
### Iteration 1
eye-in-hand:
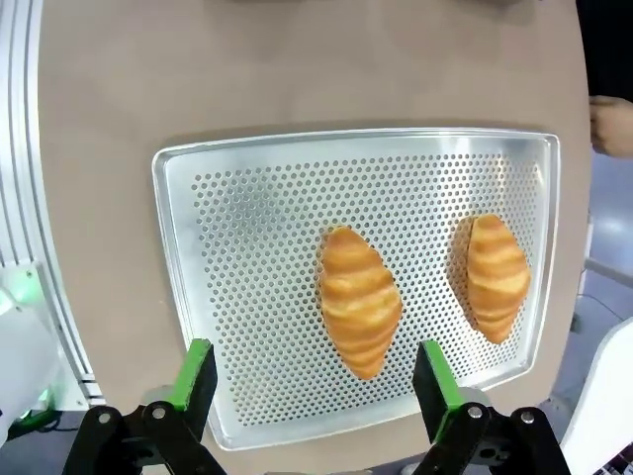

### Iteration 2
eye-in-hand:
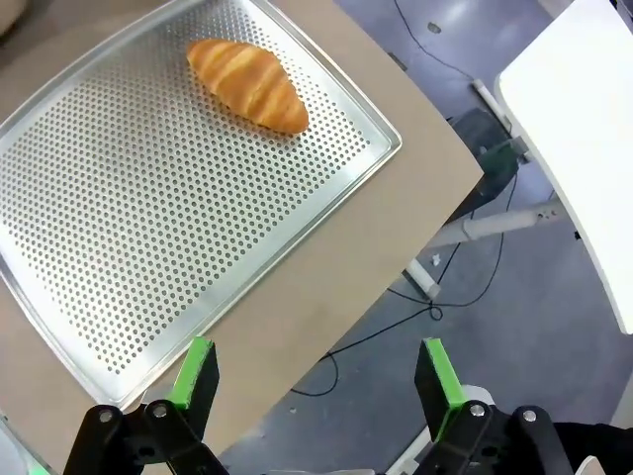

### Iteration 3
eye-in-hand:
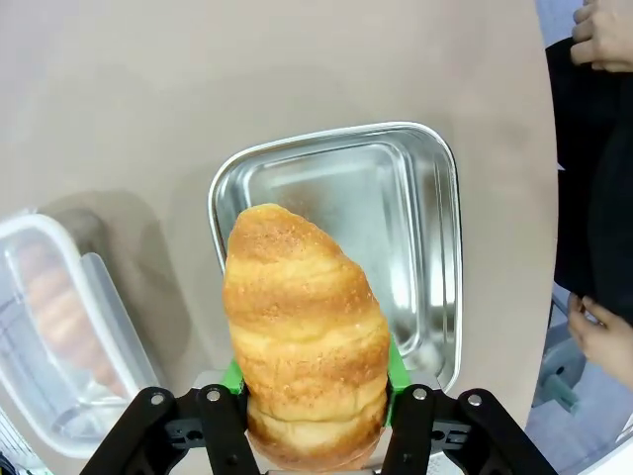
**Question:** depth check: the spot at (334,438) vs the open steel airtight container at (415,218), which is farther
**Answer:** open steel airtight container at (415,218)

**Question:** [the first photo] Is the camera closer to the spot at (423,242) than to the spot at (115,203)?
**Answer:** No

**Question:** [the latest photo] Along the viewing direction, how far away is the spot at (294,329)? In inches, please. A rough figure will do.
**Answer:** 4

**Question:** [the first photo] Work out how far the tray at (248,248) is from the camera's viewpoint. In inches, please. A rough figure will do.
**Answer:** 12

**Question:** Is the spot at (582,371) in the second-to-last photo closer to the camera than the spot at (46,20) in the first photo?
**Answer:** No

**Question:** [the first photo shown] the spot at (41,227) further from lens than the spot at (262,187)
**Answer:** Yes

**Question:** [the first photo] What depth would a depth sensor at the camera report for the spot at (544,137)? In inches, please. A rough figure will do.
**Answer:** 13

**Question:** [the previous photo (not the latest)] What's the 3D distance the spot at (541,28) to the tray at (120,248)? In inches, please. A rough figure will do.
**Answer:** 119

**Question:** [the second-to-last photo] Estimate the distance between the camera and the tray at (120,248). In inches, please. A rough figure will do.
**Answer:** 11

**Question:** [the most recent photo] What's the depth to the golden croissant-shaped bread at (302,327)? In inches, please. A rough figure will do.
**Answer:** 4

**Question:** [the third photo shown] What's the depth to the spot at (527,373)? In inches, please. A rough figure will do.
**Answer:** 12

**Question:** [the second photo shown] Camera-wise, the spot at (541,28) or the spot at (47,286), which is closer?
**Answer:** spot at (47,286)

